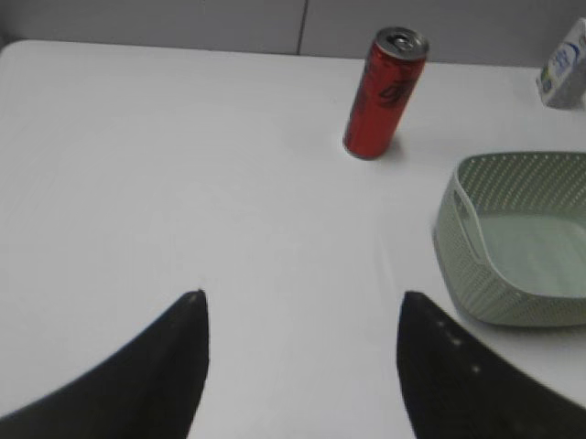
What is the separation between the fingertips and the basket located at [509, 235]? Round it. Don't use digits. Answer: forty-two centimetres
